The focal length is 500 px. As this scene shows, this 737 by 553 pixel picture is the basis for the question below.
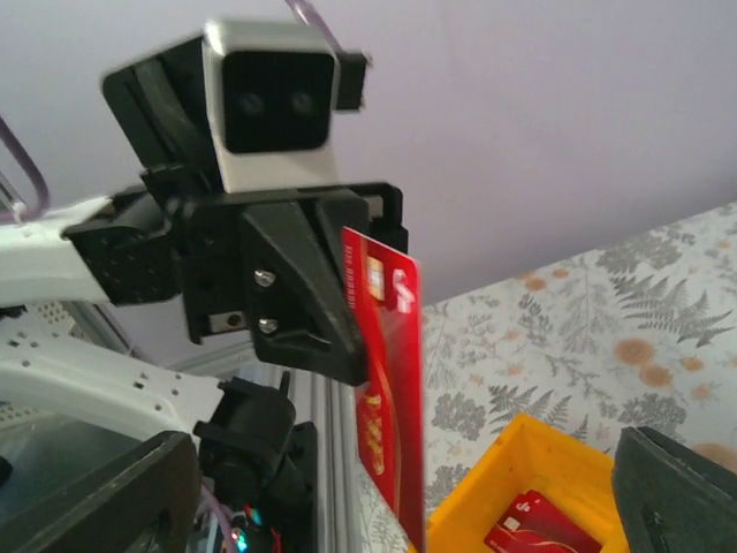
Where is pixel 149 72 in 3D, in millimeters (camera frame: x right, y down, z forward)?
(-104, -98, 243)

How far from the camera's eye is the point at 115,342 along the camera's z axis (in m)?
0.75

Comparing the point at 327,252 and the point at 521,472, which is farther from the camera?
the point at 521,472

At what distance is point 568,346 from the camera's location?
55.8 cm

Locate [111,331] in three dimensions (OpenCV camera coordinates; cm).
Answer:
(-37.3, 8.0, 74.1)

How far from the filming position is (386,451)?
145mm

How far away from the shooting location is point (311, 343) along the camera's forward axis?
0.18 m

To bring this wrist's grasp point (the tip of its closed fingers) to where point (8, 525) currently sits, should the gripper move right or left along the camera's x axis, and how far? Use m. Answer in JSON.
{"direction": "left", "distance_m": 0.052}

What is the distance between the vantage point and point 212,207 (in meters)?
0.19

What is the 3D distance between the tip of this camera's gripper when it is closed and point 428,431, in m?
0.46

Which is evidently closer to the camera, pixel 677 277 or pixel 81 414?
pixel 81 414

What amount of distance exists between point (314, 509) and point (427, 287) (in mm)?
367

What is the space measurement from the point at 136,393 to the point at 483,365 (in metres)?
0.37

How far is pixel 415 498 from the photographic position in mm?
129

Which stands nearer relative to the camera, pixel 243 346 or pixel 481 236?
pixel 481 236

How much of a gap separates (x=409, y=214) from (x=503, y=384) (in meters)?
0.27

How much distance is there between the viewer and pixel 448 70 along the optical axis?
1.950 ft

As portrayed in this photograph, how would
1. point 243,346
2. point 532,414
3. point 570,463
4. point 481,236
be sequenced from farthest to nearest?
point 243,346
point 481,236
point 532,414
point 570,463

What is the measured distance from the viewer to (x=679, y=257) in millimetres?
616

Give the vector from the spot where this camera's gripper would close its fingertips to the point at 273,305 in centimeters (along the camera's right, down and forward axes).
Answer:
(-4.5, -2.3, 10.2)

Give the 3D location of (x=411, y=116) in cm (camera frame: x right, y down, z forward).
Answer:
(5.5, -20.0, 62.0)

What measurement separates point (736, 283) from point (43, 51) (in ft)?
2.69

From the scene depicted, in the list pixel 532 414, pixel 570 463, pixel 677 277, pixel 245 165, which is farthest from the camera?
pixel 677 277

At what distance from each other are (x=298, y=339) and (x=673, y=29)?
2.152 ft

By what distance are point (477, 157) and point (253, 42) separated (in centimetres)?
52.5

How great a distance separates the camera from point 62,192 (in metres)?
0.64

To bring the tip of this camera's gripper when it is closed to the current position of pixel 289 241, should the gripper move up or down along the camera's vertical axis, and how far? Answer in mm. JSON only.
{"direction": "up", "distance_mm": 47}
